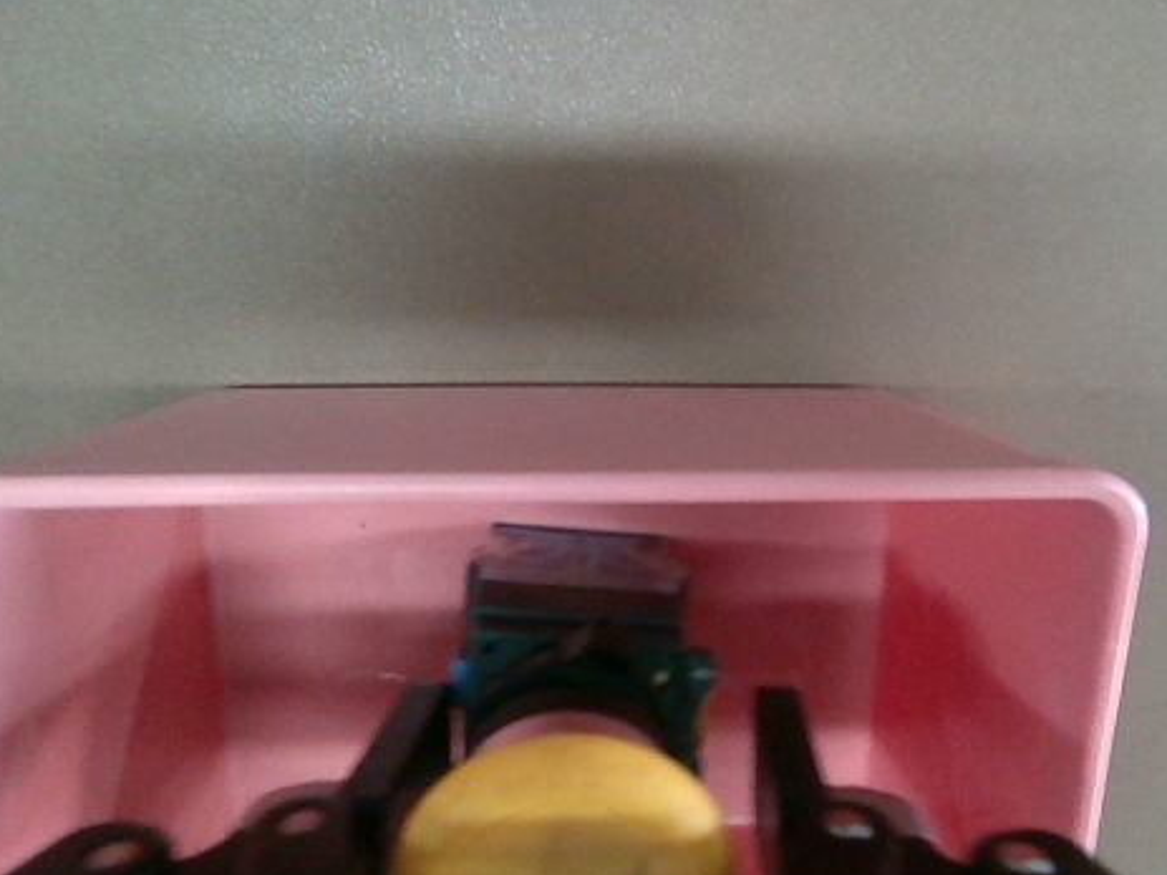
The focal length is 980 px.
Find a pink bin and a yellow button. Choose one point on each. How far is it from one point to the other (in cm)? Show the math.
Pink bin: at (155, 621), depth ≈ 15.6 cm
Yellow button: at (563, 861), depth ≈ 10.8 cm
Gap in the image plane ≈ 7.3 cm
Depth gap = 15.6 - 10.8 = 4.8 cm
Distance = √(gap in the image plane² + depth gap²) = √(7.3² + 4.8²) = 8.7 cm
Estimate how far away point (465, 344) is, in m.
0.17
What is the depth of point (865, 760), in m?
0.20
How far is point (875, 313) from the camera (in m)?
0.18
